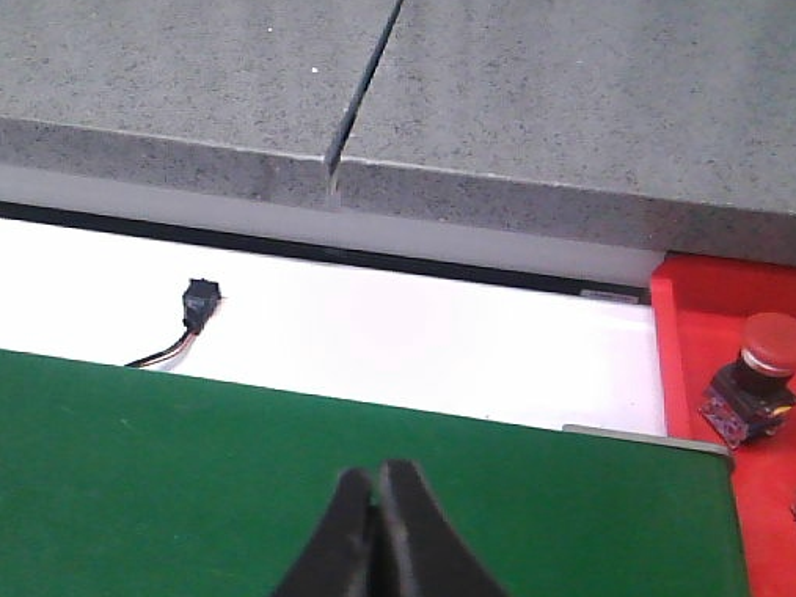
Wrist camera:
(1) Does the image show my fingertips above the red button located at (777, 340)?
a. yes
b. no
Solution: b
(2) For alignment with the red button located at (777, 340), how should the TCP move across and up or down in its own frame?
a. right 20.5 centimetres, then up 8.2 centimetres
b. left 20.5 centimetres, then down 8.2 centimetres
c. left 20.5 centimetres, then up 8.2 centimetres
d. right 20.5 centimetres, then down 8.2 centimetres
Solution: d
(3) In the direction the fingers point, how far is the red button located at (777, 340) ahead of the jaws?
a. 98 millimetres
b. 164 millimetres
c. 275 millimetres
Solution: c
